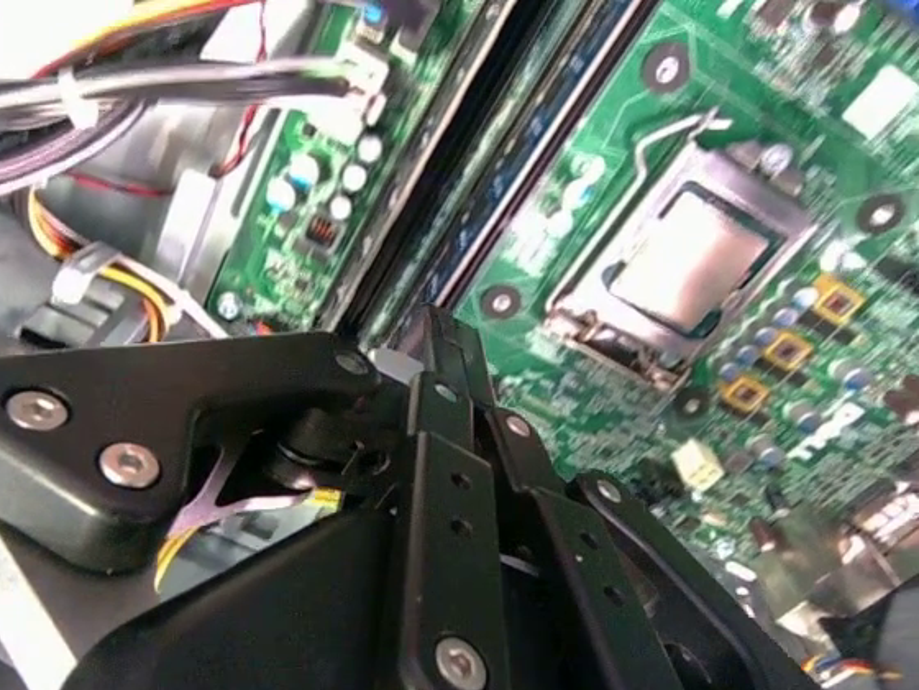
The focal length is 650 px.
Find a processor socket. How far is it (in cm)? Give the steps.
Pixel: (706, 237)
Edge pixels: (600, 357), (758, 176)
Size in the image = √((758 − 600)² + (357 − 176)²) = 240 px
Physical size ≈ 6.6 cm
Distance = focal length × physical size / size in the image = 650 × 6.6 / 240 = 17.9 cm
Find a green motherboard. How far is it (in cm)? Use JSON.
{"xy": [340, 168], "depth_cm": 17.4}
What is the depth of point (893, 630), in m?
0.185
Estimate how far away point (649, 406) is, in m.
0.219
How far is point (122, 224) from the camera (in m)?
0.209
